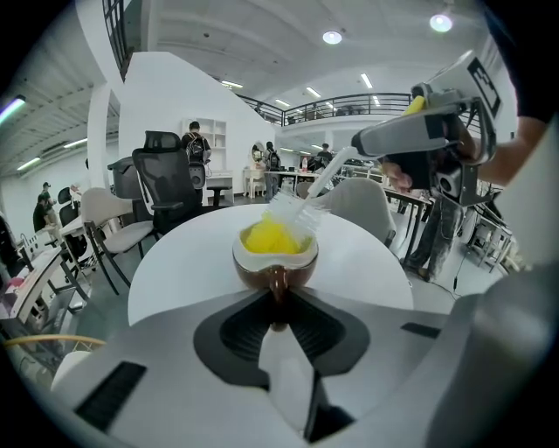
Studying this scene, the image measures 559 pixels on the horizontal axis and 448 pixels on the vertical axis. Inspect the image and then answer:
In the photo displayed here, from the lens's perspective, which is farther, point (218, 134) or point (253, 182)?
point (253, 182)

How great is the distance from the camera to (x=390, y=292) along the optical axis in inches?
6.10

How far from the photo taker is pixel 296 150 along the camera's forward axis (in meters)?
6.08

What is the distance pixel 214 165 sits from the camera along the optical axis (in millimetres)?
2726

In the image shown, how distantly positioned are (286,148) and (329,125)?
267.7cm

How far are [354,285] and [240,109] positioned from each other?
13.183 feet

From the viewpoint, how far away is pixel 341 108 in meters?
3.74

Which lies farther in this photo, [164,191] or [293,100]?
[293,100]

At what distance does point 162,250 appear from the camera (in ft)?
0.66

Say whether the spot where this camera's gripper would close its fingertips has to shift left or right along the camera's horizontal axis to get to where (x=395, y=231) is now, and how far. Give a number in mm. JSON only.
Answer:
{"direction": "right", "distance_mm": 428}

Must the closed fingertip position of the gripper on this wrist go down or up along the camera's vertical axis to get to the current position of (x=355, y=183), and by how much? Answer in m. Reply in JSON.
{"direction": "up", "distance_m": 0.279}

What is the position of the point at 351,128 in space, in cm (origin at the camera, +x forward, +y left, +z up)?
(345.6, -235.7, 310.2)

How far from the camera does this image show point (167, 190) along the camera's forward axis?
0.81 m

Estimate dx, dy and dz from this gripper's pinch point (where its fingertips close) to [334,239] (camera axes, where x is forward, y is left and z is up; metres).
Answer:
(0.177, -0.116, 0.016)

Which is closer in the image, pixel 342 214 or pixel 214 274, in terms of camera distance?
pixel 214 274

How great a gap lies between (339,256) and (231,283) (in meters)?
0.20

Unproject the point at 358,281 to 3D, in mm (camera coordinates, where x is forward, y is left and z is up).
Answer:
(182, -126, -93)

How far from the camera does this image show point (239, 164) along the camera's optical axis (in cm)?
321.0

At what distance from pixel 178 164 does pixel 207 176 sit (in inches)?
62.23

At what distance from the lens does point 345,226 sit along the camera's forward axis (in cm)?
34.0

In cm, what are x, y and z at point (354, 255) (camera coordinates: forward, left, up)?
(23.8, -14.8, -6.4)

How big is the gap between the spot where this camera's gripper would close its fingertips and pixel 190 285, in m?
0.15

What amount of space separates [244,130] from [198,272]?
3.80m

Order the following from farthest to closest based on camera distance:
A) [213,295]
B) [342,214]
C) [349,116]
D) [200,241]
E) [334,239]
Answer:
[349,116] > [342,214] > [334,239] > [200,241] > [213,295]

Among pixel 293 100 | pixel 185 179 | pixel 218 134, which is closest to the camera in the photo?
pixel 185 179

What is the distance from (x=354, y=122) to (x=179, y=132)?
15.920 feet

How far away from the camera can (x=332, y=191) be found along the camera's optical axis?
2.452ft
